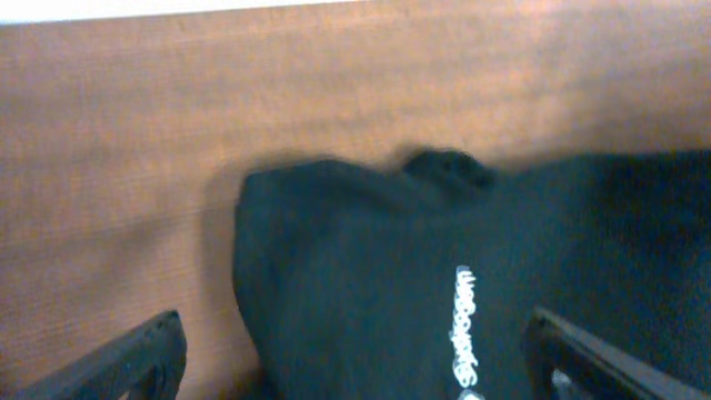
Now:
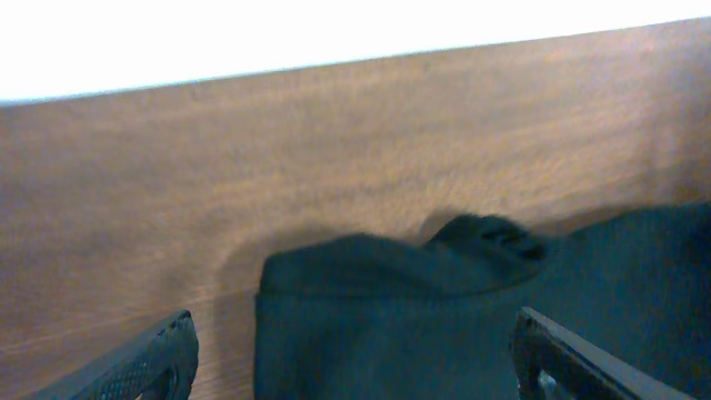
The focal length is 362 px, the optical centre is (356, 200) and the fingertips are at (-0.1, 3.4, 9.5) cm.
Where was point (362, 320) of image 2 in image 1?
[329, 231]
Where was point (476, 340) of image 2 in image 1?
[427, 253]
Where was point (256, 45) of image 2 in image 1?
out of view
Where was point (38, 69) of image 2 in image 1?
out of view
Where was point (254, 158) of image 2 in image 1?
[238, 88]
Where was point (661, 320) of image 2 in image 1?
[586, 247]
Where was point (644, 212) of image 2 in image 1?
[583, 158]
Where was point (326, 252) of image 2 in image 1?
[299, 173]
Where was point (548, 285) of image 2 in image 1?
[494, 212]
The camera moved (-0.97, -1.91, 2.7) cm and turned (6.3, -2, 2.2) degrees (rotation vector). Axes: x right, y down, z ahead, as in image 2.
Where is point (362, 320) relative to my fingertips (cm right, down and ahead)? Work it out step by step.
Same point in image 1: (329, 231)
Lens distortion: small
Without the rotation = (329, 231) rotated by (-6.3, 2, -2.2) degrees = (343, 272)
Parallax in y = 272 − 320 = -48 px
Pixels from centre = 272 − 200 = 72 px
Depth = (focal length × move down − pixels from centre × move ahead) / parallax = (362 × (-1.91) − 72 × 2.7) / (-48) = (-691.42 − 194.4) / (-48) = -885.82 / (-48) = 18.5 cm
Right of the camera = (x − centre x) × depth / focal length = (362 − 356) × 18.5 / 362 = 0.3 cm
Down from the camera = (y − centre y) × depth / focal length = (320 − 200) × 18.5 / 362 = 6.1 cm
From the fingertips = (right, down, depth) − fingertips = (0.3, 6.1, 18.5) − (-0.1, 3.4, 9.5) = (0.4, 2.7, 9.0) cm
Would the fingertips close on that exact spot? no
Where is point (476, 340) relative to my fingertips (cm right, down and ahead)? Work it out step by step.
Same point in image 1: (427, 253)
Lens distortion: small
Without the rotation = (427, 253) rotated by (-6.3, 2, -2.2) degrees = (445, 292)
Parallax in y = 292 − 340 = -48 px
Pixels from centre = 292 − 200 = 92 px
Depth = (focal length × move down − pixels from centre × move ahead) / parallax = (362 × (-1.91) − 92 × 2.7) / (-48) = (-691.42 − 248.4) / (-48) = -939.82 / (-48) = 19.6 cm
Right of the camera = (x − centre x) × depth / focal length = (476 − 356) × 19.6 / 362 = 6.5 cm
Down from the camera = (y − centre y) × depth / focal length = (340 − 200) × 19.6 / 362 = 7.6 cm
From the fingertips = (right, down, depth) − fingertips = (6.5, 7.6, 19.6) − (-0.1, 3.4, 9.5) = (6.6, 4.2, 10.1) cm
Would the fingertips close on that exact spot? no
